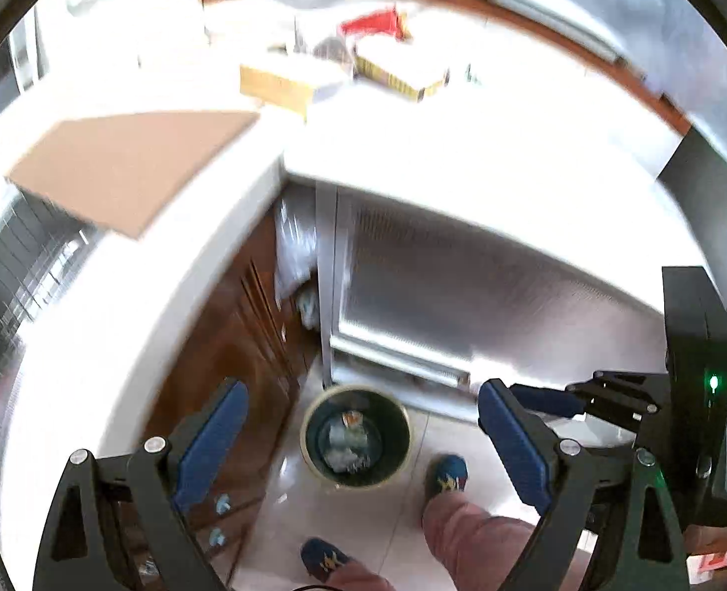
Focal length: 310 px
**Question:** Depth estimate for the spot at pixel column 537, row 113, please. Use cm.
**Answer:** 33.3

**Question:** Quick one: depth of the brown board at column 127, row 166 (cm)?
**Answer:** 18.1

**Question:** Camera distance of the white countertop at column 411, row 146 (cm)?
**Answer:** 23.0

